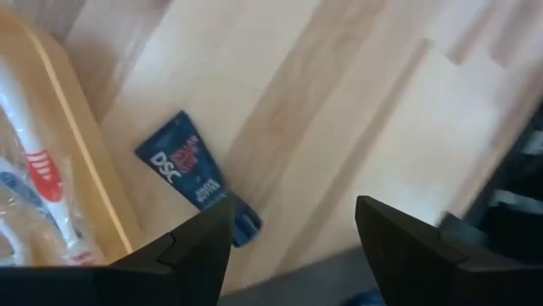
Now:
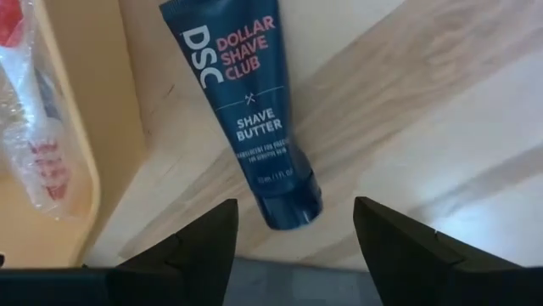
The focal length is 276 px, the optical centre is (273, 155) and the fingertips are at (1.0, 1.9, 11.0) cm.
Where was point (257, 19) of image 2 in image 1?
[188, 139]
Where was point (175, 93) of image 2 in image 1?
[152, 195]
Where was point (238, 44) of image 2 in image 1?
[183, 154]
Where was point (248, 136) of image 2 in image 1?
[204, 198]
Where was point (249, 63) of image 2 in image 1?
[191, 161]
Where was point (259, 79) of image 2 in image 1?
[200, 167]
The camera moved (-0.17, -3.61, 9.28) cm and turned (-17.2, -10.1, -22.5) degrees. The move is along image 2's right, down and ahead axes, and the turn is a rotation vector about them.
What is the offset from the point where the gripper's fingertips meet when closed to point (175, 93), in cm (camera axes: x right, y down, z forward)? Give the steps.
Same point in image 1: (152, 195)
Lens distortion: small
Without the rotation = (152, 195) rotated by (17.2, 10.1, 22.5) degrees = (213, 75)
Parallax in x = 213 - 175 = 38 px
Pixels from centre = 213 - 273 = -60 px
Depth = (focal length * move right - pixels from centre * move ahead) / parallax = (276 * (-0.17) - (-60) * 9.28) / 38 = (-46.92 - (-556.8)) / 38 = 509.88 / 38 = 13.4 cm
Right of the camera = (x - centre x) * depth / focal length = (175 - 273) * 13.4 / 276 = -4.8 cm
Down from the camera = (y - centre y) * depth / focal length = (93 - 155) * 13.4 / 276 = -3.0 cm
From the fingertips = (right, down, depth) - fingertips = (-4.8, -3.0, 13.4) - (1.0, 1.9, 11.0) = (-5.8, -4.9, 2.4) cm
Is that point where the fingertips would close? no
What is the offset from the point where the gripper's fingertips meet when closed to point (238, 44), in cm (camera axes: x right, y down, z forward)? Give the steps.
Same point in image 1: (183, 154)
Lens distortion: small
Without the rotation = (183, 154) rotated by (17.2, 10.1, 22.5) degrees = (253, 46)
Parallax in x = 253 - 238 = 15 px
Pixels from centre = 253 - 273 = -20 px
Depth = (focal length * move right - pixels from centre * move ahead) / parallax = (276 * (-0.17) - (-20) * 9.28) / 15 = (-46.92 - (-185.6)) / 15 = 138.68 / 15 = 9.2 cm
Right of the camera = (x - centre x) * depth / focal length = (238 - 273) * 9.2 / 276 = -1.2 cm
Down from the camera = (y - centre y) * depth / focal length = (44 - 155) * 9.2 / 276 = -3.7 cm
From the fingertips = (right, down, depth) - fingertips = (-1.2, -3.7, 9.2) - (1.0, 1.9, 11.0) = (-2.2, -5.6, -1.8) cm
Is that point where the fingertips would close? no
